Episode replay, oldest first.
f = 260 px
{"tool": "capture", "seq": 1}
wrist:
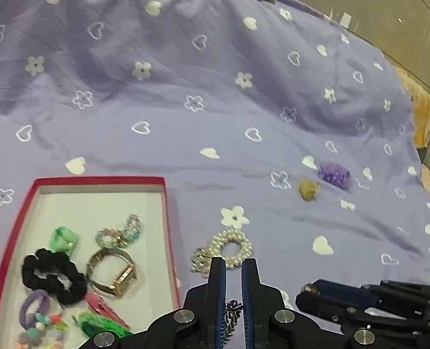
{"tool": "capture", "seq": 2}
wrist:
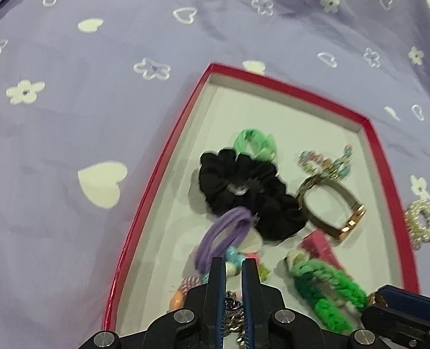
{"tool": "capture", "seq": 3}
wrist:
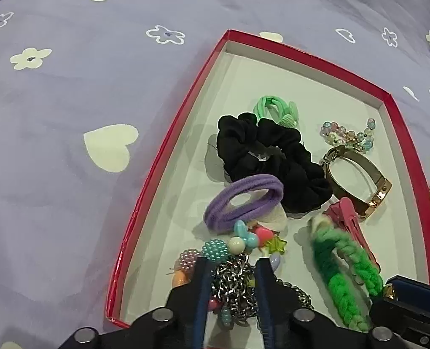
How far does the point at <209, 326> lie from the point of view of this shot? 11.4 cm
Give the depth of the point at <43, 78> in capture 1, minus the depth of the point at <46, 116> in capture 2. 23.3 cm
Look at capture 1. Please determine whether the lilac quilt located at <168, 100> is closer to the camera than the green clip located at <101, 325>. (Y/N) N
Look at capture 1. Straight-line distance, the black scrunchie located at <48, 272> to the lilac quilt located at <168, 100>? 42.4 cm
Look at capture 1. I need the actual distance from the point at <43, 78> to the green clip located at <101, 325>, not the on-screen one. 48.3 cm
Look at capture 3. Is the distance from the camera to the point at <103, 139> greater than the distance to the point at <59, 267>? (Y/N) Y
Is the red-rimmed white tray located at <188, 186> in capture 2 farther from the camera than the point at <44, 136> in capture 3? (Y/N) Y
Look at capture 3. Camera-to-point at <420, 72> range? 38.1 cm
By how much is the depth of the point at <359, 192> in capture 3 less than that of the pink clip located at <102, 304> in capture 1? 3.6 cm
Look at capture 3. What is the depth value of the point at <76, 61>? 19.7 cm
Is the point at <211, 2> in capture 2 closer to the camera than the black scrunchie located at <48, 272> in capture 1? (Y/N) N
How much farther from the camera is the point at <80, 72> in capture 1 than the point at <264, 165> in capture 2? 26.1 cm
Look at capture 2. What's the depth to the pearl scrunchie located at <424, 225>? 23.4 cm
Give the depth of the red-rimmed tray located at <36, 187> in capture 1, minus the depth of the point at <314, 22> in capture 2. -6.7 cm
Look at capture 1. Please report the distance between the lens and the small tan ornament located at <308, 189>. 45.8 cm
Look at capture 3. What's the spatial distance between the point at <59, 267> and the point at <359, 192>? 21.7 cm
